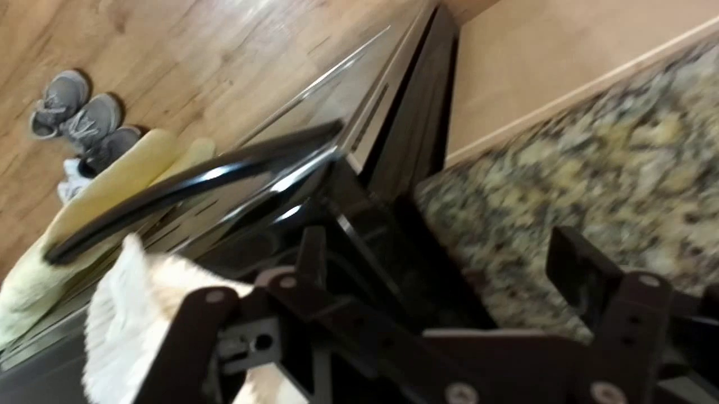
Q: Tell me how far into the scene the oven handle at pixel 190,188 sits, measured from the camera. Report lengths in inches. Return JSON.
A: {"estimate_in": 14.0}
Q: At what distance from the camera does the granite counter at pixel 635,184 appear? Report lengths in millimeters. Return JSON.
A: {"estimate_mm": 248}
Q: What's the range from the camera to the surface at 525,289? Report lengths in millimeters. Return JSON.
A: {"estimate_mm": 307}
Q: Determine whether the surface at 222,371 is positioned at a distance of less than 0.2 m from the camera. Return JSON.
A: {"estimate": true}
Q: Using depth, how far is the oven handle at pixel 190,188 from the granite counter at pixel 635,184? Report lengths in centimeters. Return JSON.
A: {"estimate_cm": 33.1}
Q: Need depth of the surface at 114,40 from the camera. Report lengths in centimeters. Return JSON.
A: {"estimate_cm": 124.9}
